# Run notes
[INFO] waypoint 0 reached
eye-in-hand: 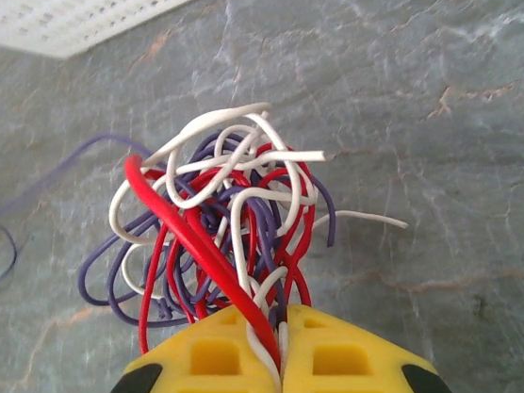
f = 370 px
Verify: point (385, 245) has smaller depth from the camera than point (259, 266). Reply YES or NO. NO
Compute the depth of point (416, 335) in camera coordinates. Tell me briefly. 12.5 centimetres.
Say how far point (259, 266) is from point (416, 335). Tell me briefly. I get 7.0 centimetres.
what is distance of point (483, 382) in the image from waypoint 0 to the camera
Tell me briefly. Looks like 11.2 centimetres.
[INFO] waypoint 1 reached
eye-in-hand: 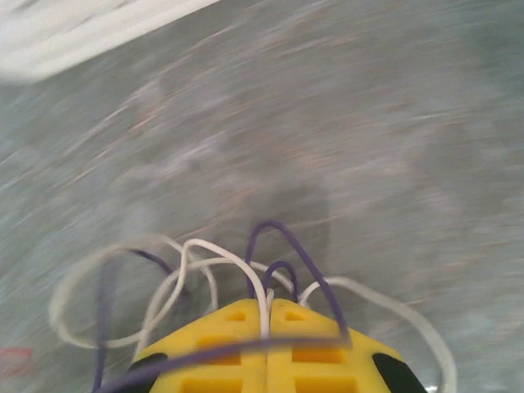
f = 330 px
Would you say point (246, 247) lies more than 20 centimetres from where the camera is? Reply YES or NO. NO
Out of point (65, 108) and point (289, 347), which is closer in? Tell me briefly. Point (289, 347) is nearer.
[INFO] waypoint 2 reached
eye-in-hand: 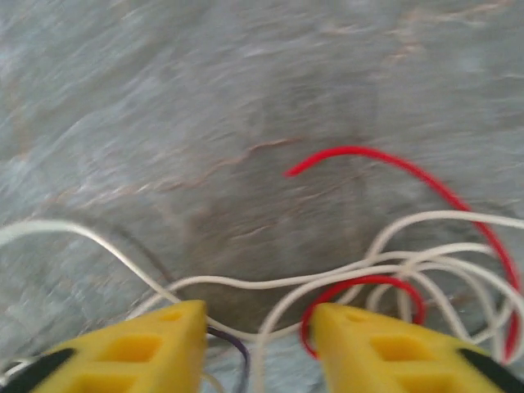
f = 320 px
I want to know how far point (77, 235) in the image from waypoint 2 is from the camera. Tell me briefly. About 9.7 centimetres.
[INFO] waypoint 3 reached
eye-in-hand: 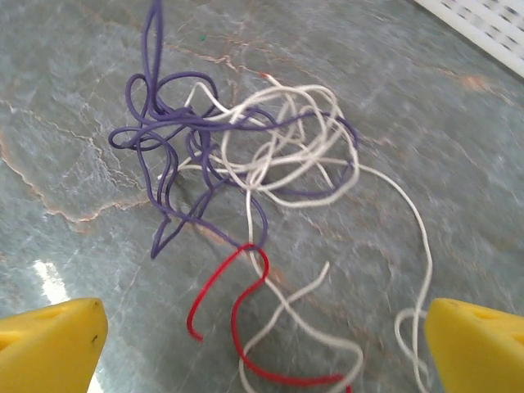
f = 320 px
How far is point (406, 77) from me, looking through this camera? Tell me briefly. The depth is 19.2 centimetres.
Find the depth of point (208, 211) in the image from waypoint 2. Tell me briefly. Roughly 8.9 centimetres.
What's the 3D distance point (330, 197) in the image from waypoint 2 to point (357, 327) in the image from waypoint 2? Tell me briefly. Estimated: 3.2 centimetres.
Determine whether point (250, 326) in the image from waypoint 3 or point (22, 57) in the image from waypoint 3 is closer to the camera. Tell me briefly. It looks like point (250, 326) in the image from waypoint 3 is nearer.
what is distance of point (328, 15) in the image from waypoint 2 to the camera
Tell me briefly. Maybe 7.4 centimetres.
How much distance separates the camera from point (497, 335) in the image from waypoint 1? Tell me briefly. Roughly 11.1 centimetres from the viewpoint.
